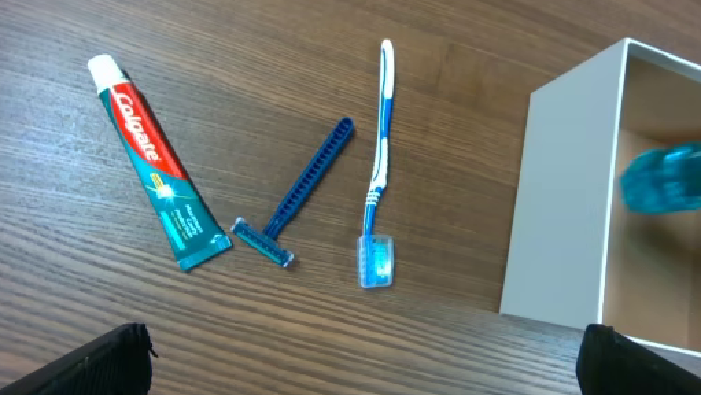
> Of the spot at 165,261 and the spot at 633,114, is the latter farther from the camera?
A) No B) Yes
B
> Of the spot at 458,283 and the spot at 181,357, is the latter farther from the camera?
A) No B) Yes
A
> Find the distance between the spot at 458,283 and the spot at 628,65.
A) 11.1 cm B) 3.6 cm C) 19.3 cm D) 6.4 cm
C
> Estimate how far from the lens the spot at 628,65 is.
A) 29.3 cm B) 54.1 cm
A
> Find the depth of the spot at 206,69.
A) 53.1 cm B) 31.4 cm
B
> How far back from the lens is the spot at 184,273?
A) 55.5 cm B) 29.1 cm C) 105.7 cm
B
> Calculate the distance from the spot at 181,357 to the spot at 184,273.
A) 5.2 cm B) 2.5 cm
A
